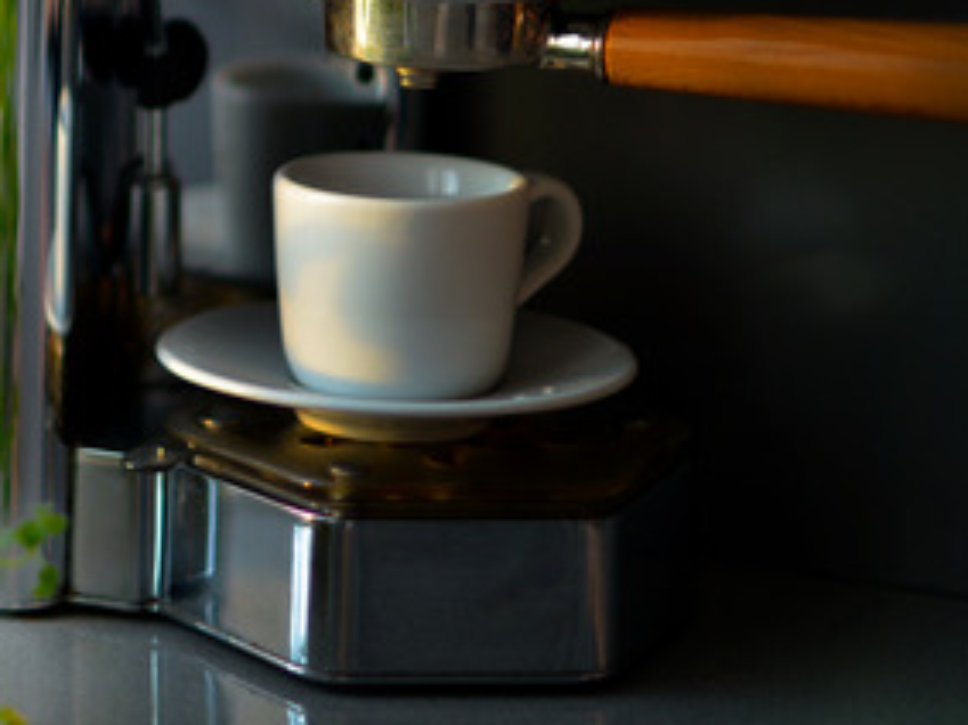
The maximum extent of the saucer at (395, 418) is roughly 122 millimeters.
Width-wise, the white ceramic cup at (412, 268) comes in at 63 millimeters.
